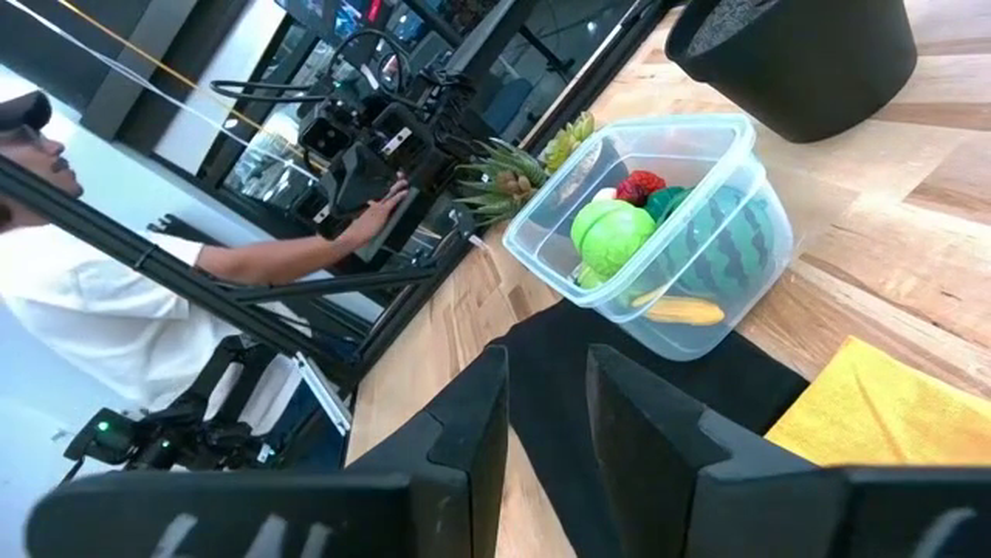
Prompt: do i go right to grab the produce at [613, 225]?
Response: yes

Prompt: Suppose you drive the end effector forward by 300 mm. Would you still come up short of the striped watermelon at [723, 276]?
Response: no

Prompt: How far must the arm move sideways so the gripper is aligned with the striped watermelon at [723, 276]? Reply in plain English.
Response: Lining my fingers up with the striped watermelon at [723, 276] takes a sideways move of 9.8 cm right.

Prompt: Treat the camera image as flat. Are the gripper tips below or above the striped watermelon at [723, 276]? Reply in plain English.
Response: The gripper tips appear below the striped watermelon at [723, 276] in the camera image.

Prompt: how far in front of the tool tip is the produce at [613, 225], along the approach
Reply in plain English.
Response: Along the tool axis, the produce at [613, 225] sits beyond the tool tip by 19.1 cm.

